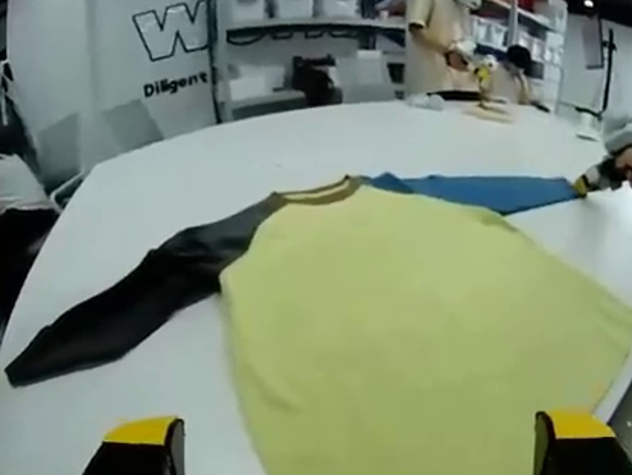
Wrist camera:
Input: Is it more than 14 centimetres from the camera to the yellow shirt at column 408, row 329? True or false?
Output: true
Input: Hey, which is nearer the camera, pixel column 343, row 315 or pixel column 517, row 76?
Output: That's pixel column 343, row 315.
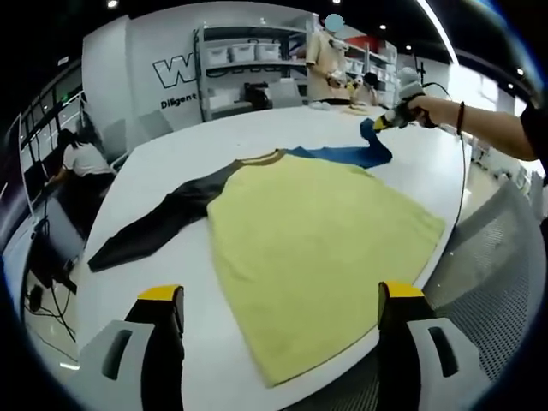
Input: Is it more than 10 centimetres from the camera to the white tabletop at column 199, row 270? True or false?
Output: true
Input: Hey, which is nearer the camera, pixel column 337, row 271 or pixel column 311, row 52?
Output: That's pixel column 337, row 271.
